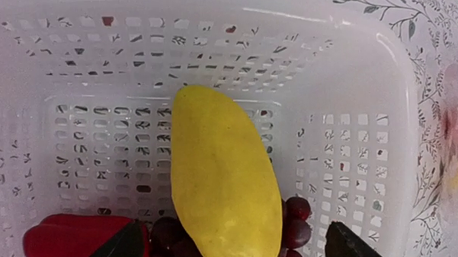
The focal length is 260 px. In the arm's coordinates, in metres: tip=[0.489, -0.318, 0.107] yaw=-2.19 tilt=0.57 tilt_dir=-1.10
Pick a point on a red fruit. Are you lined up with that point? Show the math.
Red fruit: pixel (298, 206)
Where the gripper would land: (222, 219)
Error right in the picture ≈ 0.064 m
Error up in the picture ≈ -0.014 m, ignoring height (the point only appears above the landing spot because of the viewpoint)
Picture right, in the arm's axes = (cos(yaw), sin(yaw)) = (cos(-2.19), sin(-2.19)) = (-0.580, -0.814)
Picture up, in the arm's axes = (-sin(yaw), cos(yaw)) = (0.814, -0.580)
Move = error right * picture right + error up * picture up = 0.064 * (-0.580, -0.814) + (-0.014) * (0.814, -0.580) = (-0.049, -0.044) m
Goal = tip + move = (0.489, -0.318) + (-0.049, -0.044) = (0.440, -0.362) m
Distance to move = sqrt((-0.049)^2 + (-0.044)^2) = 0.066 m
Lined up (within 0.02 m)? 0.066 >= 0.02, so no
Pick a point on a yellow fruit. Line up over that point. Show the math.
Yellow fruit: pixel (225, 187)
Where the gripper would land: (222, 219)
Error right in the picture ≈ 0.003 m
Error up in the picture ≈ 0.015 m
Picture right, in the arm's axes = (cos(yaw), sin(yaw)) = (cos(-2.19), sin(-2.19)) = (-0.580, -0.814)
Picture up, in the arm's axes = (-sin(yaw), cos(yaw)) = (0.814, -0.580)
Move = error right * picture right + error up * picture up = 0.003 * (-0.580, -0.814) + 0.015 * (0.814, -0.580) = (0.010, -0.011) m
Goal = tip + move = (0.489, -0.318) + (0.010, -0.011) = (0.499, -0.329) m
Distance to move = sqrt(0.010^2 + (-0.011)^2) = 0.015 m
Already lined up (within 0.02 m)? 0.015 < 0.02, so yes
